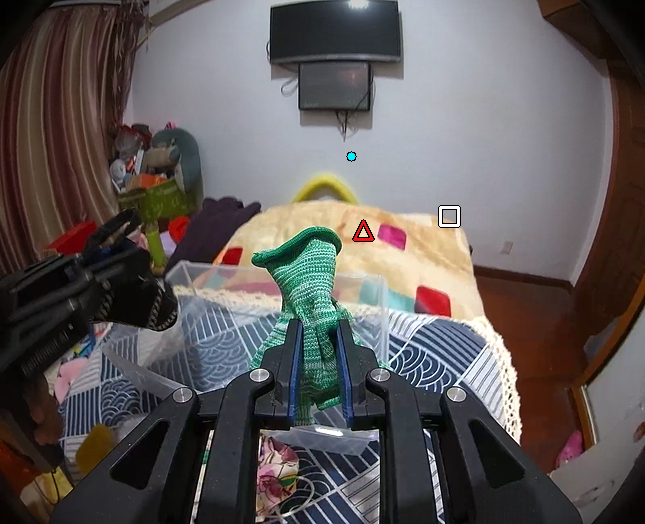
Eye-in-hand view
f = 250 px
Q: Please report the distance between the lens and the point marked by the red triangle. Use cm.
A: 68.6
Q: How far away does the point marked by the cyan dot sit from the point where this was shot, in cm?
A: 133.4
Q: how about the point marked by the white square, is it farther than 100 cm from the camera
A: yes
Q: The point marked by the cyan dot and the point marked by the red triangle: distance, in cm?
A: 84.6
